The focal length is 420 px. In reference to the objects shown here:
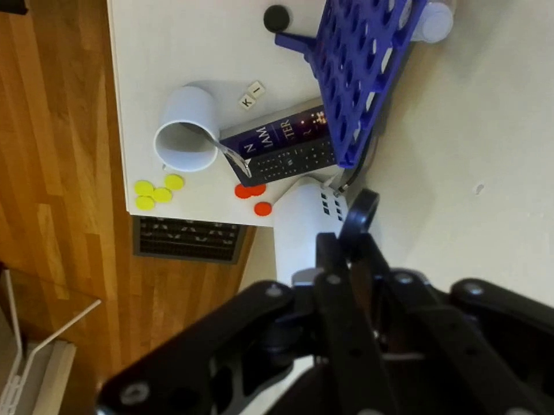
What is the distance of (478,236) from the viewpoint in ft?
1.422

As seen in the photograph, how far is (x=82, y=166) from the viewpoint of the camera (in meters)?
1.442

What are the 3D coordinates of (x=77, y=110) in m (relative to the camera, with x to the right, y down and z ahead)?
(-0.609, -0.295, 1.282)

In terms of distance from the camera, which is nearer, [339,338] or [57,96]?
[339,338]

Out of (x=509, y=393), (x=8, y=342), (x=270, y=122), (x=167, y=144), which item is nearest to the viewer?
(x=509, y=393)

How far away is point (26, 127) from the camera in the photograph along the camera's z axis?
131.5cm

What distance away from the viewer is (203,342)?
0.320ft

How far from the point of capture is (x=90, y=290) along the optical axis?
6.508ft

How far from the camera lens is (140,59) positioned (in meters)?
0.543

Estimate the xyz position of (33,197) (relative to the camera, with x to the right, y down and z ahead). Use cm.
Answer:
(-88.9, -3.7, 153.5)

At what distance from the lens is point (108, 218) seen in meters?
1.636

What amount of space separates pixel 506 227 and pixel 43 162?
144.1cm

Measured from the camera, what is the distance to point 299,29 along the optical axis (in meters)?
0.535

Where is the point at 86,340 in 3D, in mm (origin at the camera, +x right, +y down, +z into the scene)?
(-1061, 744, 2333)

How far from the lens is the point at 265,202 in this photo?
0.745 metres

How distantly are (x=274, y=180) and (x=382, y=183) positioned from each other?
16.8cm

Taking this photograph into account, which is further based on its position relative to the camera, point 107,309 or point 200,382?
point 107,309

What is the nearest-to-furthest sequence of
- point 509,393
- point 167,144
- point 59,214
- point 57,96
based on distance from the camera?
point 509,393 < point 167,144 < point 57,96 < point 59,214

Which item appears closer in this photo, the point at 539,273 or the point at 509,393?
the point at 509,393

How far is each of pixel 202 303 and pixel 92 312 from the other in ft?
1.841

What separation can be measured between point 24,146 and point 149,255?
2.170 ft

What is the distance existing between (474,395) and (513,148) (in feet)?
1.242

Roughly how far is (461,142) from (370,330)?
1.410 feet
